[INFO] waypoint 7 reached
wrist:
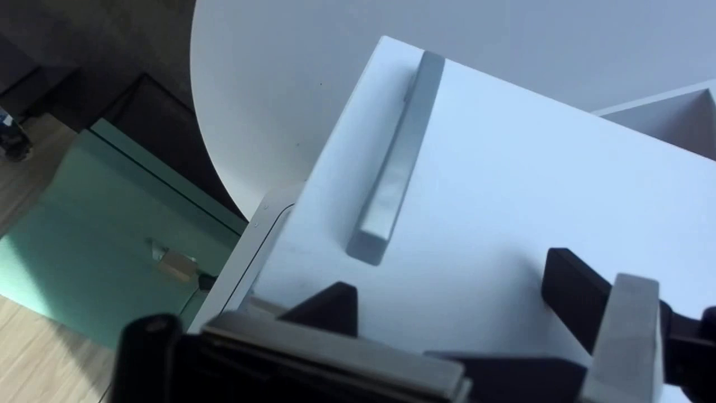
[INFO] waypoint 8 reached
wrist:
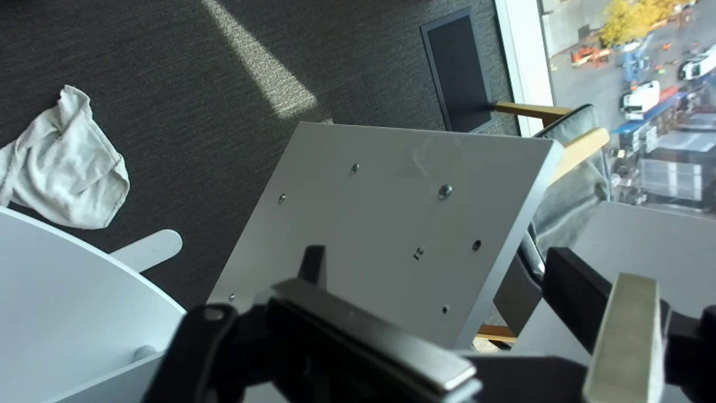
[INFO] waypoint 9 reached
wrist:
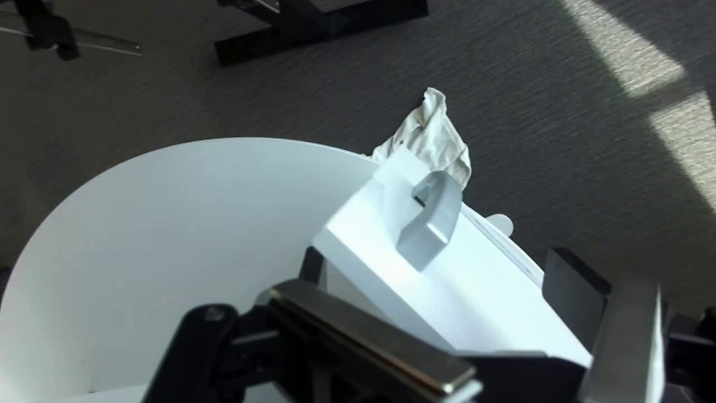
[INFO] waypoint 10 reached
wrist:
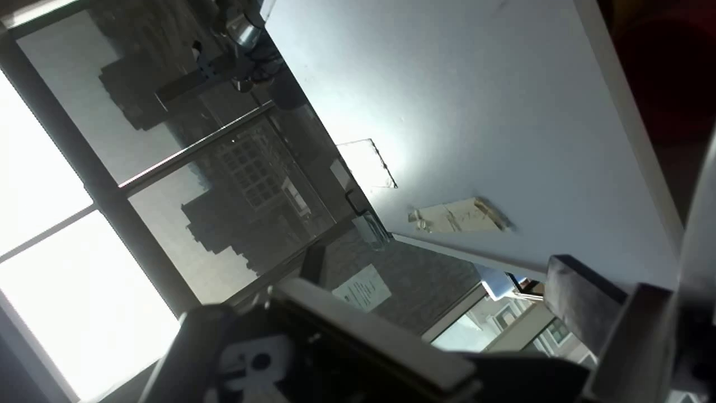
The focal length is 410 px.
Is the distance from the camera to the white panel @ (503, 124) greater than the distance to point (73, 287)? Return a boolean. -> False
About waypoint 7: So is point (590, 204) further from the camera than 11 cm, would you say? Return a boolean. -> True
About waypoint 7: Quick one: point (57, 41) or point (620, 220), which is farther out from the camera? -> point (57, 41)
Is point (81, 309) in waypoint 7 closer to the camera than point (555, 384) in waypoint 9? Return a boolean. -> False
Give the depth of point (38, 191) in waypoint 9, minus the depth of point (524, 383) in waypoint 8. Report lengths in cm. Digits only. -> 150.8
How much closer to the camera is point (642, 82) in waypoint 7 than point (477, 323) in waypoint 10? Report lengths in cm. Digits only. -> 212.6
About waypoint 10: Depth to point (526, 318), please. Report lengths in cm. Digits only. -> 248.6
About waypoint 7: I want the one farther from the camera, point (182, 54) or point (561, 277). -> point (182, 54)
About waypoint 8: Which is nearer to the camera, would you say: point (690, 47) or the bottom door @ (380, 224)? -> bottom door @ (380, 224)
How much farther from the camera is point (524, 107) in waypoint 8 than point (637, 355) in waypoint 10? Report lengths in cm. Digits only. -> 152.1
